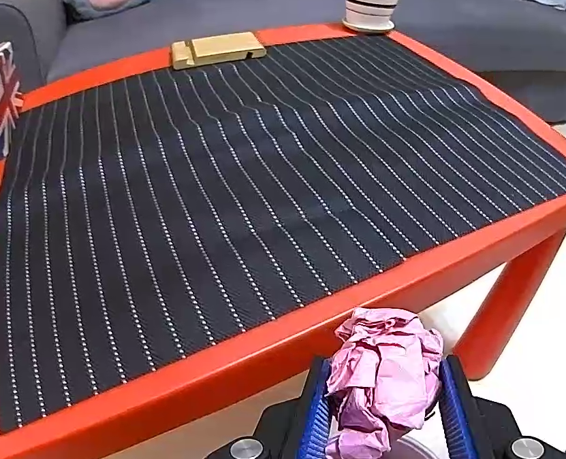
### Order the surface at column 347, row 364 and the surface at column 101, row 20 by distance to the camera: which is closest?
the surface at column 347, row 364

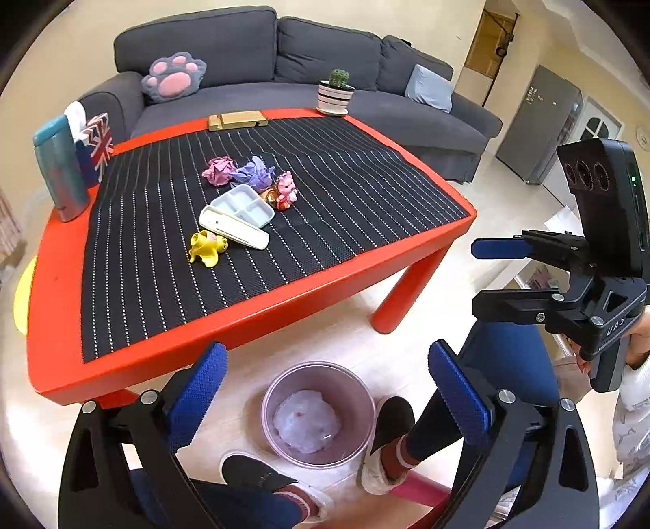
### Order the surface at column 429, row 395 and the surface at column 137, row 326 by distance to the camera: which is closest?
the surface at column 137, row 326

